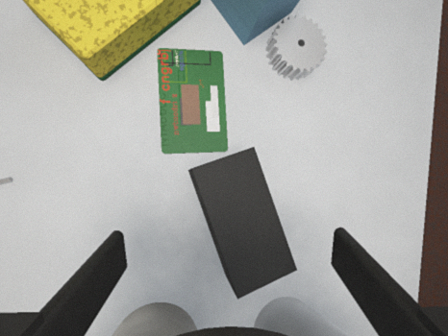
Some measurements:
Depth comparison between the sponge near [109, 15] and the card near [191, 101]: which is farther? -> card
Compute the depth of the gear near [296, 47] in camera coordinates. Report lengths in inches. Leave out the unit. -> 7.8
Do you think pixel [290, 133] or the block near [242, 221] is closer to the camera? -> block near [242, 221]
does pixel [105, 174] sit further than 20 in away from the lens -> No
